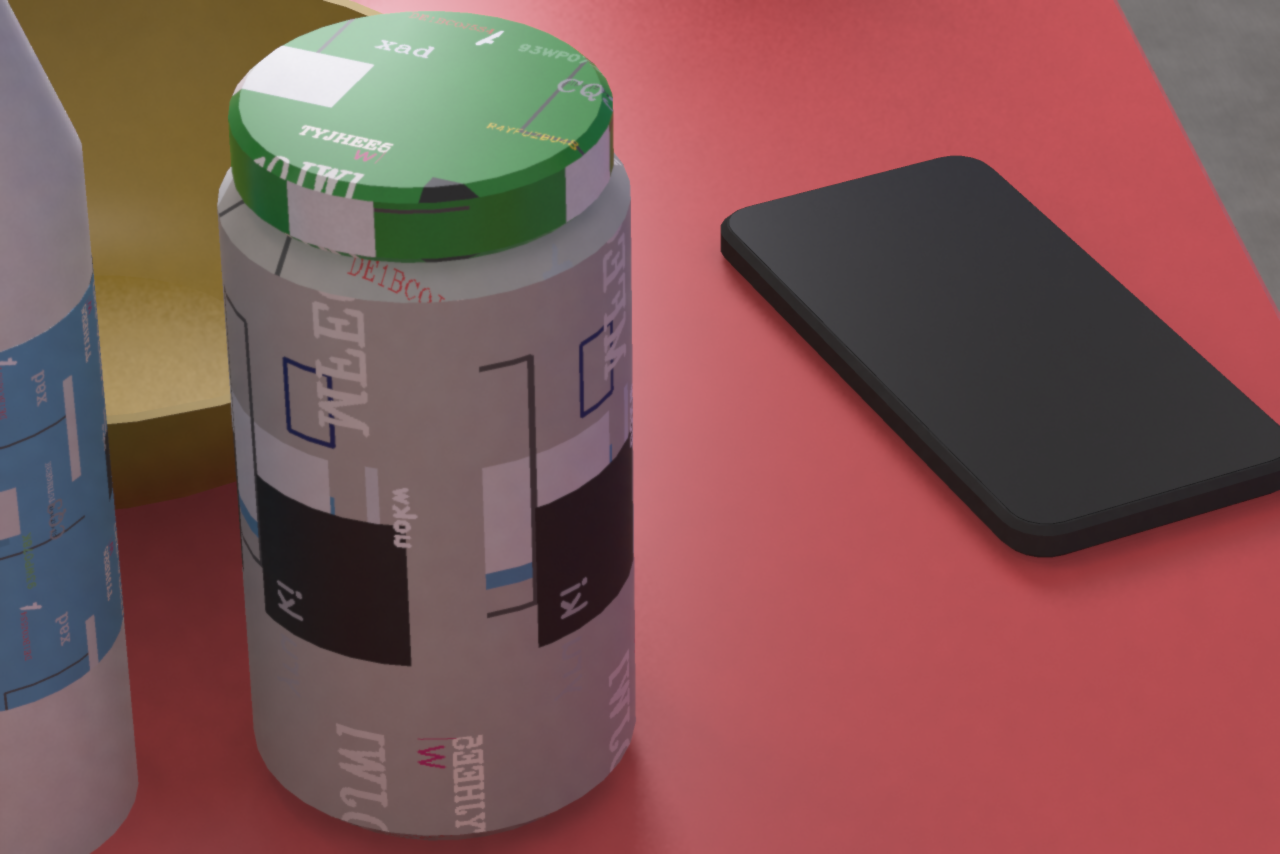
**Camera-to-spot at pixel (x=1192, y=523) range (cm)? A rough figure will do.**
91

**What is the depth value of the spot at pixel (x=1102, y=612) (cm)? A rough figure will do.**
88

**Estimate the distance between the camera and the jar @ (x=432, y=420). Give it in cm. A rough figure will do.**
76

**How far into the scene is the phone @ (x=1005, y=355), counting from the camera (cm)? A rough figure will do.**
95

**the depth at the spot at pixel (x=1086, y=419) (cm)? A rough figure will do.**
92

**Depth of the spot at pixel (x=306, y=85) from the viewer (cm)? A rough figure will do.**
77

